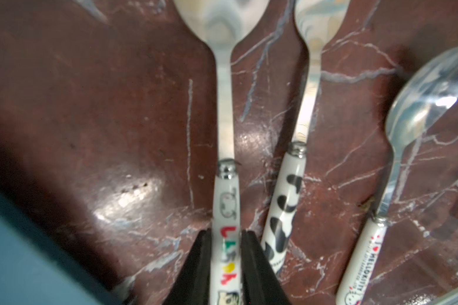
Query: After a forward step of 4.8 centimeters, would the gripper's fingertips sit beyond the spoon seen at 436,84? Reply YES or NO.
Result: YES
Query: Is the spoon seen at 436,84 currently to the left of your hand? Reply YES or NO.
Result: NO
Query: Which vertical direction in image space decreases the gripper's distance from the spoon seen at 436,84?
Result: Up
